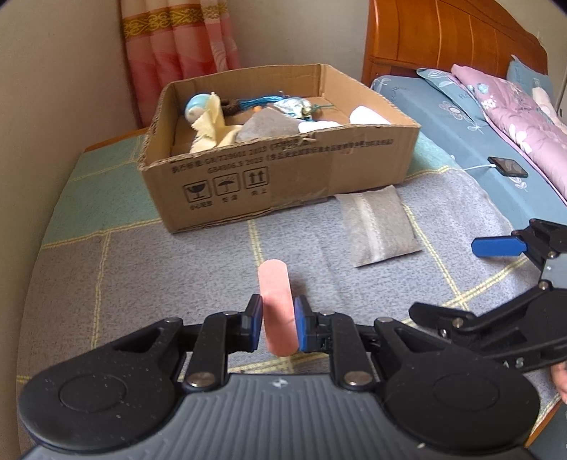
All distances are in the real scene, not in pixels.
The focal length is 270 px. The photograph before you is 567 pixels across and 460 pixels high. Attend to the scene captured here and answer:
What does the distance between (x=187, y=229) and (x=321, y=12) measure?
3.853 ft

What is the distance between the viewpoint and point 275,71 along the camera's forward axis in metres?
0.365

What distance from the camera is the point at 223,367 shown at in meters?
0.064

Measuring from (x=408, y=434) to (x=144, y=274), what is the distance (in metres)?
0.215

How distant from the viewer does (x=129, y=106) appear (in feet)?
1.958

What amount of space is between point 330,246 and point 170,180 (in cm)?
13.9

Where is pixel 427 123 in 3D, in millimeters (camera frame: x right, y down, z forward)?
(467, -348, 731)

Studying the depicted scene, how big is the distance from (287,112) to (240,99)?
90 mm

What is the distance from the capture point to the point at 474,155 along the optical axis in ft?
1.881

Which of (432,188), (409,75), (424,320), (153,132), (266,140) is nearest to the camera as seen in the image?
(424,320)

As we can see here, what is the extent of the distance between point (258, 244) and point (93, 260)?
16.2cm

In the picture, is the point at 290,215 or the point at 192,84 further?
the point at 192,84

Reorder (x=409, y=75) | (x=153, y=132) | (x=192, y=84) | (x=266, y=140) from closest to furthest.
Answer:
(x=266, y=140) < (x=153, y=132) < (x=192, y=84) < (x=409, y=75)

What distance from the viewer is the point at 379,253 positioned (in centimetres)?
20.5

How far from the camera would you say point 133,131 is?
0.371 m

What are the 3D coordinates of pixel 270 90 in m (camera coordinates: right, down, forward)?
(-0.020, -0.222, 0.385)

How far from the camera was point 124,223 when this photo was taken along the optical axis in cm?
23.9

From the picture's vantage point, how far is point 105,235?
228 millimetres

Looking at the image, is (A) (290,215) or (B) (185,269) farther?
(A) (290,215)

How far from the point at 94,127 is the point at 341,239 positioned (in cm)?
50.6

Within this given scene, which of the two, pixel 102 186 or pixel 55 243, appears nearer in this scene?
pixel 55 243

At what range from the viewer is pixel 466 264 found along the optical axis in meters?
0.207

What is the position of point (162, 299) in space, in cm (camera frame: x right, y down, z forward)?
(-9.4, 5.4, 18.7)
